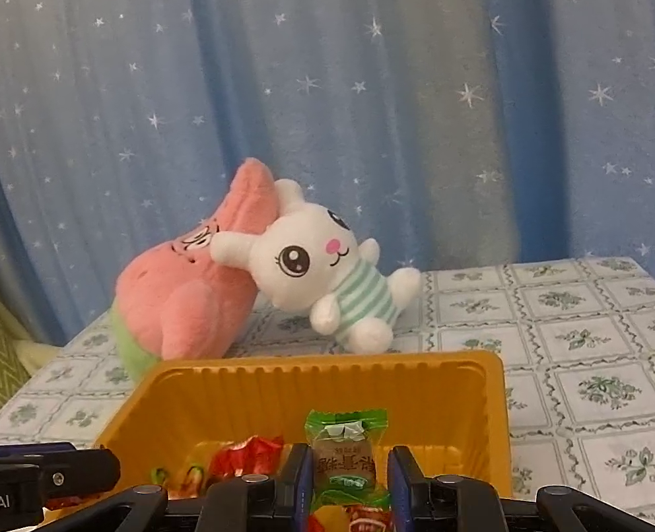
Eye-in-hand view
(1) Is the spot at [468, 420] farther from the camera than the spot at [77, 482], or is it the other way around?
Solution: the spot at [468, 420]
(2) How far from the camera would you say the spot at [351, 152] is? Report lengths in cm.
Solution: 72.3 centimetres
(3) How far away from the viewer does the spot at [84, 410] sit? Report lengths in cm.
Solution: 46.4 centimetres
(4) Can you estimate how far the spot at [468, 420] is from the spot at [67, 317]? Report lengths in cm.
Solution: 122.0 centimetres
(5) How far is the spot at [77, 482] away from the spot at [556, 166]? Report lengths in cm.
Solution: 66.6 centimetres
(6) hey which is further back, the spot at [67, 317] or the spot at [521, 247]
Solution: the spot at [67, 317]
(7) Along the viewing direction, how far away is the spot at [556, 166]? Report lengths in cm.
Solution: 62.6 centimetres
